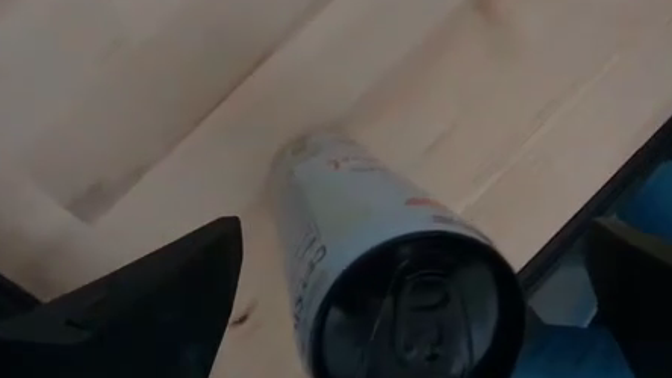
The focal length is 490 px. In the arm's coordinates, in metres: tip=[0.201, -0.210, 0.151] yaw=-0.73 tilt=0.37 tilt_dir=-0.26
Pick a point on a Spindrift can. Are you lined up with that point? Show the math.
Spindrift can: at (406, 292)
Spot straight below the gripper: (405, 231)
Gap right in the image ≈ 0.000 m
Gap up in the image ≈ -0.015 m
Image right, in the arm's axes = (cos(yaw), sin(yaw)) = (cos(-0.73), sin(-0.73)) = (0.745, -0.667)
Image up, in the arm's axes = (-sin(yaw), cos(yaw)) = (0.667, 0.745)
Move = gap right × image right + gap up × image up = 0.000 × (0.745, -0.667) + (-0.015) × (0.667, 0.745) = (-0.010, -0.011) m
New position = tip + move = (0.201, -0.210) + (-0.010, -0.011) = (0.191, -0.221) m
Length of the move = √((-0.010)² + (-0.011)²) = 0.015 m
Lined up (within 0.02 m)? 0.015 < 0.02, so yes
